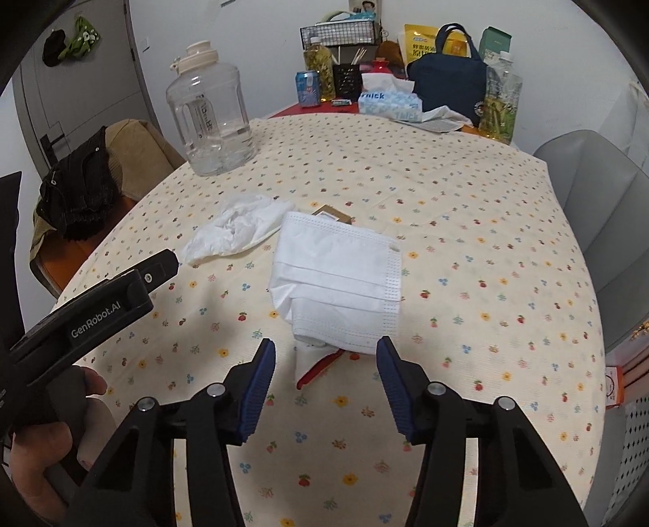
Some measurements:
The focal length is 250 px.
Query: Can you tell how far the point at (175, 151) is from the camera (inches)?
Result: It's roughly 20.1 in from the lens.
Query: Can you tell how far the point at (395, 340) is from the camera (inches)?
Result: It's roughly 6.3 in from the lens.
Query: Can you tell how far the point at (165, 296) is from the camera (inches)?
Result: It's roughly 7.9 in from the lens.
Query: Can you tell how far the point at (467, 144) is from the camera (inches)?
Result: It's roughly 14.6 in from the lens.
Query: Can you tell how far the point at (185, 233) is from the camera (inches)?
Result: It's roughly 10.2 in from the lens.
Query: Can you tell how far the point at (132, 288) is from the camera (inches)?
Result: It's roughly 3.4 in from the lens.
